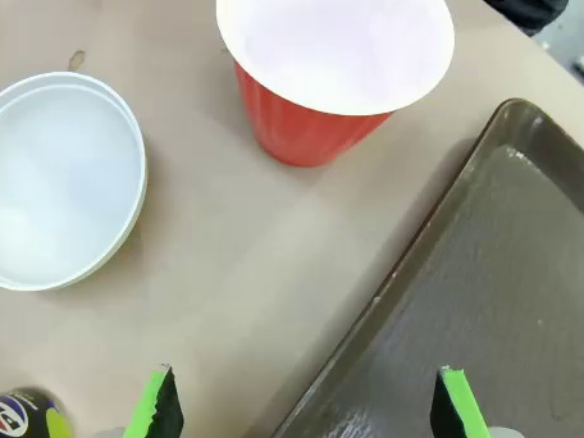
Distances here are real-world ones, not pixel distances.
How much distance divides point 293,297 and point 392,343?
0.202 ft

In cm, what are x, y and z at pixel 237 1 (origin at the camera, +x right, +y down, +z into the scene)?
(-2.3, -9.2, 18.2)

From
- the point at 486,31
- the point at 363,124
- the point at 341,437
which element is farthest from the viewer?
the point at 486,31

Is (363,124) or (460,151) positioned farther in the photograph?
(460,151)

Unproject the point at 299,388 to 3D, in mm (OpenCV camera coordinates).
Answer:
(4, 92, 241)

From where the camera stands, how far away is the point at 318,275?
0.256 meters

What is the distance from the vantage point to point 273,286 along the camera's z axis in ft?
0.828

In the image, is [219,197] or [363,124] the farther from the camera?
[219,197]

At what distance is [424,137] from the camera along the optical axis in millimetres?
284

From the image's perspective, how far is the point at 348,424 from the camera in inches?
9.31

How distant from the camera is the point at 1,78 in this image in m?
0.262

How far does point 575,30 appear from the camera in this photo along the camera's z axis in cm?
162.0

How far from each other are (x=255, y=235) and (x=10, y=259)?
0.470 feet

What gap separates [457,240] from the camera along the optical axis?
269mm

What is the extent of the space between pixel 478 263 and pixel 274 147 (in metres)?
0.140

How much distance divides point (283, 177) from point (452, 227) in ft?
0.347

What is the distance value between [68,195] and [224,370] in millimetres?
135

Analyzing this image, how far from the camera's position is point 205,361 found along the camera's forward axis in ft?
0.784

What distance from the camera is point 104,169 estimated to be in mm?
256

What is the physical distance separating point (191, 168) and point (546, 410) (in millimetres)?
268

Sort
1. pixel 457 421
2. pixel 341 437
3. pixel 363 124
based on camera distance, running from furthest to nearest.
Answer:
pixel 341 437 > pixel 363 124 > pixel 457 421

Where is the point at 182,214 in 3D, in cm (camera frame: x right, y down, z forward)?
(-6.1, -0.3, 25.6)
